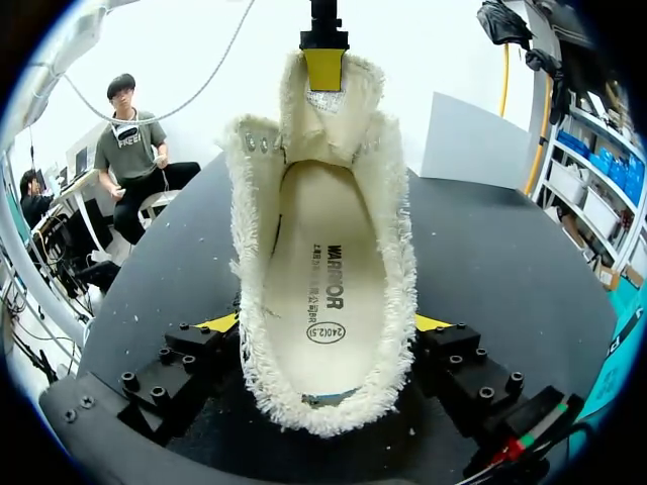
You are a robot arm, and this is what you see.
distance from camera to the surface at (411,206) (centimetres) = 22.8
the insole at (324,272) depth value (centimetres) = 12.0
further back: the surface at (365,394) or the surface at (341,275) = surface at (341,275)
